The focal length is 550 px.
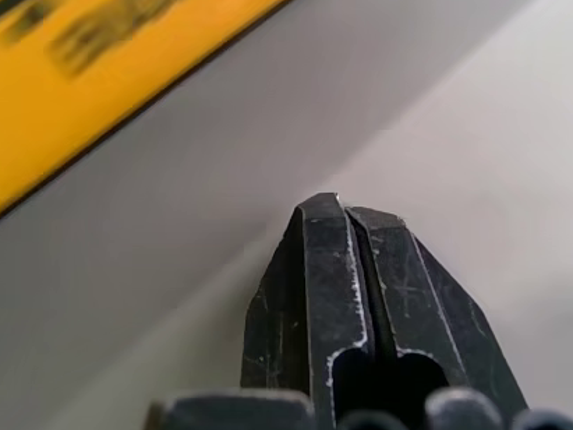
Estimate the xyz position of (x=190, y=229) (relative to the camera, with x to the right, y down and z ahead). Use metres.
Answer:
(-0.018, 0.003, 0.106)

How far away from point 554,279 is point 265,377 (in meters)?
0.068

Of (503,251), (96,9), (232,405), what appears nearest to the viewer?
(232,405)

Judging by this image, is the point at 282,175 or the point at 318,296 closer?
the point at 318,296

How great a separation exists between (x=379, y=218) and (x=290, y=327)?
2.5 centimetres

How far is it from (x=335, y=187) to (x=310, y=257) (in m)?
0.041

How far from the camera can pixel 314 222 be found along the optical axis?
7.9cm

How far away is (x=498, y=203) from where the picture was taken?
112 millimetres

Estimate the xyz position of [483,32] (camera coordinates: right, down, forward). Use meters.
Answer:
(0.047, -0.044, 0.128)

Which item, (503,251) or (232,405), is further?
(503,251)

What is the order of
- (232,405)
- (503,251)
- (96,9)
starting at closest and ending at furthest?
(232,405) < (96,9) < (503,251)

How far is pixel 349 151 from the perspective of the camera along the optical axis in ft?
0.379

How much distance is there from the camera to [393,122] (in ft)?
0.390

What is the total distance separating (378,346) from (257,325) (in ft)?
0.050

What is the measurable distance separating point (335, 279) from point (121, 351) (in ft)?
0.154

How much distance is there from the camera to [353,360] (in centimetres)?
6.2

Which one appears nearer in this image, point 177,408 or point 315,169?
point 177,408

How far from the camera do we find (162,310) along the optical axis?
3.95 inches

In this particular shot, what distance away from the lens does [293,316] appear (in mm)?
67

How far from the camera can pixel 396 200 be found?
112 millimetres

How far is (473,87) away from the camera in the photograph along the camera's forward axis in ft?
0.403

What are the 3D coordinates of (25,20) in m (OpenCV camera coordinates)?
(-0.034, -0.025, 0.071)

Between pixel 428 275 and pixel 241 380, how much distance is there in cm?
2.8
